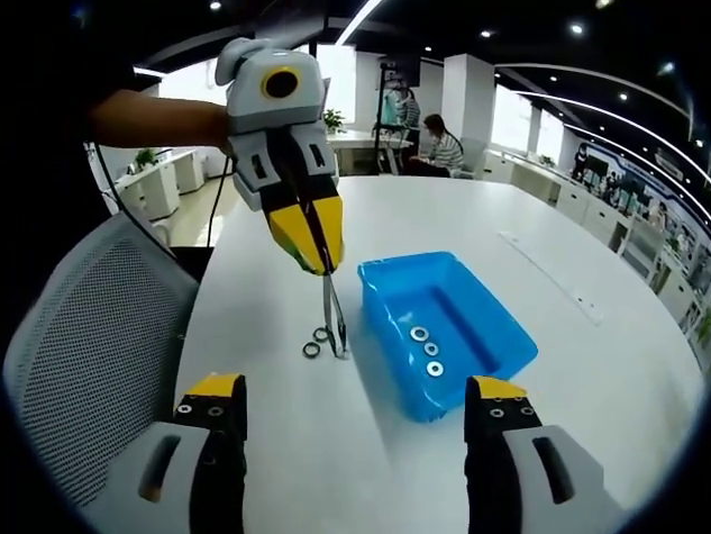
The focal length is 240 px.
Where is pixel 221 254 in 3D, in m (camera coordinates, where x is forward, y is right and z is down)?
(0.357, -0.226, -0.022)

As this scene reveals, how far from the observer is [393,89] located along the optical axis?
1.516m

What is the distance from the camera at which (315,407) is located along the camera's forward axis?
0.172m

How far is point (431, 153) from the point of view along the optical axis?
203.3 centimetres

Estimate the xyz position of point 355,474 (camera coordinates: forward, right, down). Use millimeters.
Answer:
(125, -1, 153)

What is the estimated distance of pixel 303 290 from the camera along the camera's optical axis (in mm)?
294

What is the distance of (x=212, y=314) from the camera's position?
0.250m

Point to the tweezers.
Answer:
(333, 318)

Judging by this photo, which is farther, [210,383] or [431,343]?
[431,343]

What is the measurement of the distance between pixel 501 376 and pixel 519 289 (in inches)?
8.75

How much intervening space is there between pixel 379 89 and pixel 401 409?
2096 mm

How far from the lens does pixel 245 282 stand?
301 millimetres

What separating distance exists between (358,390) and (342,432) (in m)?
0.042

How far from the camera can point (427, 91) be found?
340.8 cm

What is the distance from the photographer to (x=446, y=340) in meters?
0.231

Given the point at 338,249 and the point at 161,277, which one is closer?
the point at 338,249

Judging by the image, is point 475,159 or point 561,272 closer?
point 561,272

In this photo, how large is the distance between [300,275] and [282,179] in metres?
0.184
